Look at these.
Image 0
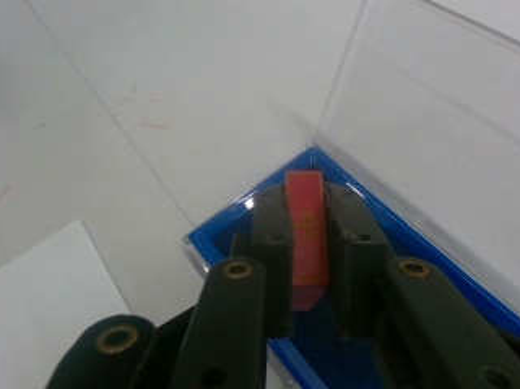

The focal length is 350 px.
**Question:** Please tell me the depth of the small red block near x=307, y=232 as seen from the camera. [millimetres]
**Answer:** 95 mm

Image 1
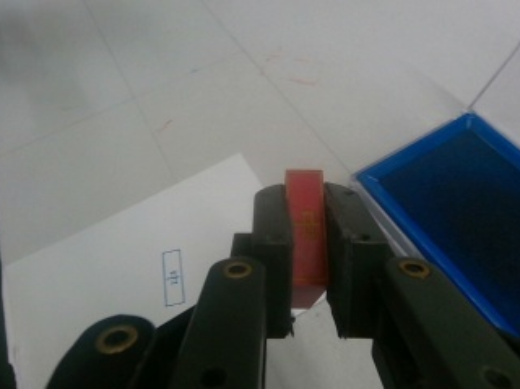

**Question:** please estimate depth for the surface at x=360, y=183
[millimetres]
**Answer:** 186 mm

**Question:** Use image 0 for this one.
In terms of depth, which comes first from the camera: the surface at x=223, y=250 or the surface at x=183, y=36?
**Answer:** the surface at x=223, y=250

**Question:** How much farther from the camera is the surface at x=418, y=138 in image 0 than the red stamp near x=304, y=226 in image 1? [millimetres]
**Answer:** 109 mm

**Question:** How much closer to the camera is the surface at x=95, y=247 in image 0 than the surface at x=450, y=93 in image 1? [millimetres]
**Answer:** 38 mm

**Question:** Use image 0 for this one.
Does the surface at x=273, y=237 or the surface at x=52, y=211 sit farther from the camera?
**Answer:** the surface at x=52, y=211

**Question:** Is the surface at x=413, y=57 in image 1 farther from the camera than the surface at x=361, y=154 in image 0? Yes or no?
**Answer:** yes

